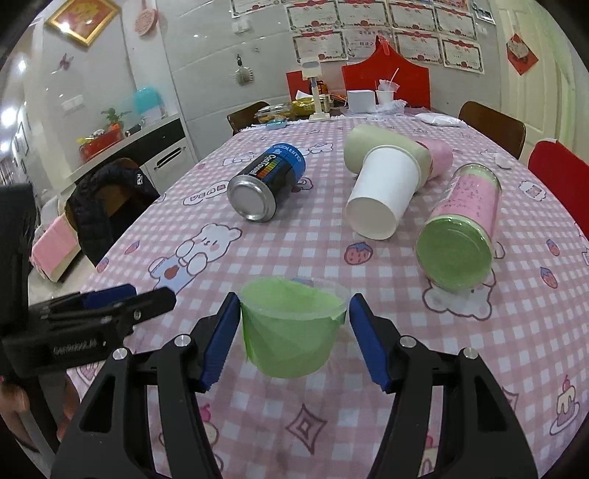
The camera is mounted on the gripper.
To grasp the blue can, what opening width is needed? (in centimeters) Answer: That'd be about 5.8 cm.
How far from the camera would you say the green plastic cup located at [293, 320] is? (in centimeters) Answer: 10.4 cm or so.
